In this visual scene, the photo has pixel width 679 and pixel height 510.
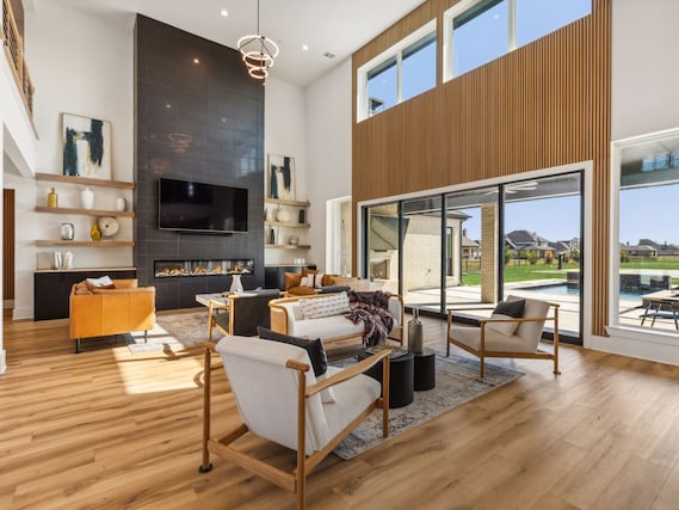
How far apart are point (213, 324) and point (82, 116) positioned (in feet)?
17.4

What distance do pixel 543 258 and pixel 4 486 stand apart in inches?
238

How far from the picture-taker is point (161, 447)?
2.46 m

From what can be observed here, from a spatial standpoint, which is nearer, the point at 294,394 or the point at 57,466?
the point at 294,394

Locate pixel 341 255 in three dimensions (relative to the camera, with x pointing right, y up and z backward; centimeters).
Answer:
(8, 0, -972)

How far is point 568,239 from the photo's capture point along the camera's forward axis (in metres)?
5.10

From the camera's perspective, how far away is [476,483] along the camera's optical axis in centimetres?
203

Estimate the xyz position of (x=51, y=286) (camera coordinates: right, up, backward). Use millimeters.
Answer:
(-5171, -558, -6840)

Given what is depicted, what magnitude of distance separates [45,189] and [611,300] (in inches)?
378

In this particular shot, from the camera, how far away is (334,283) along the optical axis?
7.00 metres

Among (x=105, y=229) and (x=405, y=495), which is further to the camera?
(x=105, y=229)

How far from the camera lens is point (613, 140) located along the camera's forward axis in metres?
4.48

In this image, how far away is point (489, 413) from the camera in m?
2.86

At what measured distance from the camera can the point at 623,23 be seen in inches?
174

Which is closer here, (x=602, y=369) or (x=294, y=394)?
(x=294, y=394)

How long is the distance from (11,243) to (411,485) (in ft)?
31.5

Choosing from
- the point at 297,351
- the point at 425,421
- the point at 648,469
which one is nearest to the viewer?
the point at 297,351

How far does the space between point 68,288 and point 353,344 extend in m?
5.72

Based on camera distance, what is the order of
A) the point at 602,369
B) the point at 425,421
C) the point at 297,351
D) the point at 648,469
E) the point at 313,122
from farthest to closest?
the point at 313,122, the point at 602,369, the point at 425,421, the point at 648,469, the point at 297,351

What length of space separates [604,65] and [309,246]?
7.46 m

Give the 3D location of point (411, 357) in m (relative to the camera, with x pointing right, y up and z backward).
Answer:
(0.60, -0.85, -3.01)

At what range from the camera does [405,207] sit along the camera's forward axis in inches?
303

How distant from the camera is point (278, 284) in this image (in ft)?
31.0
